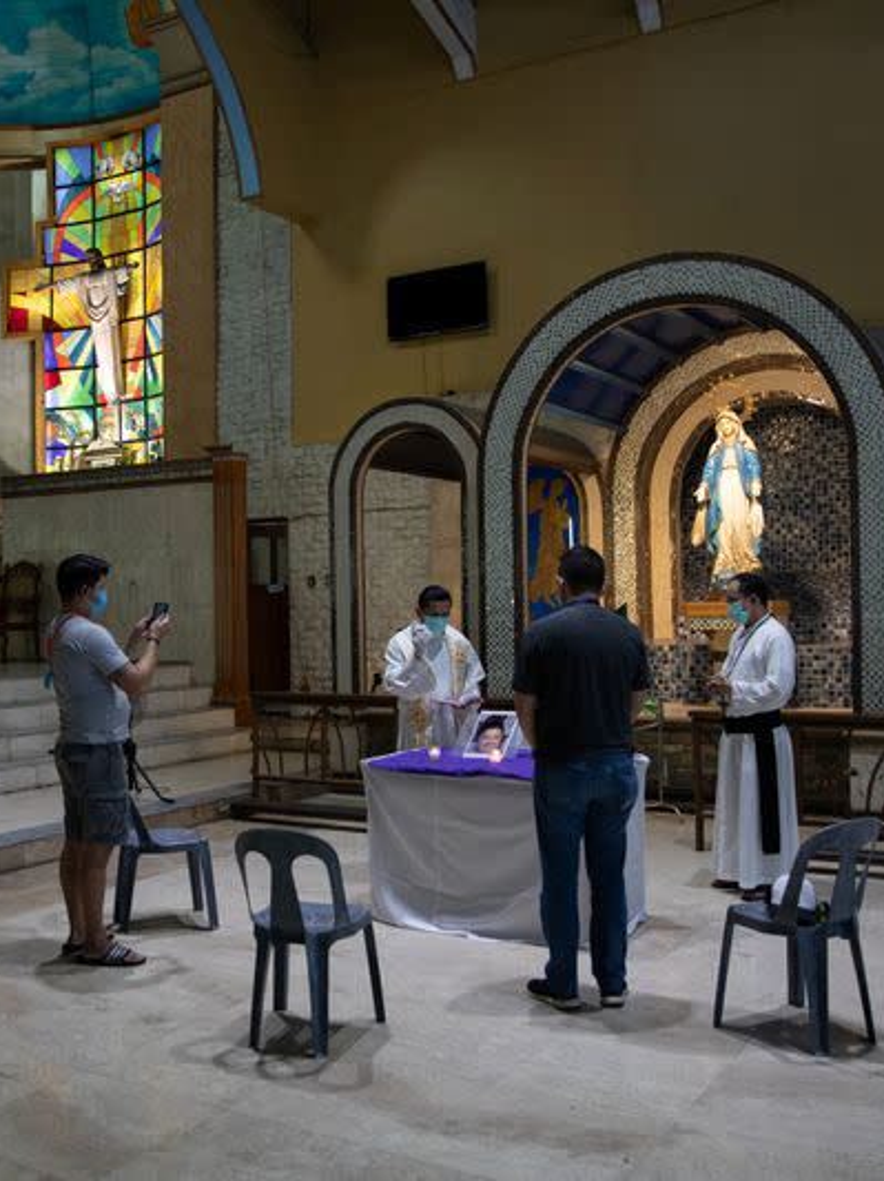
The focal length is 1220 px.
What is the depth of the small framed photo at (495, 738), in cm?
613.3
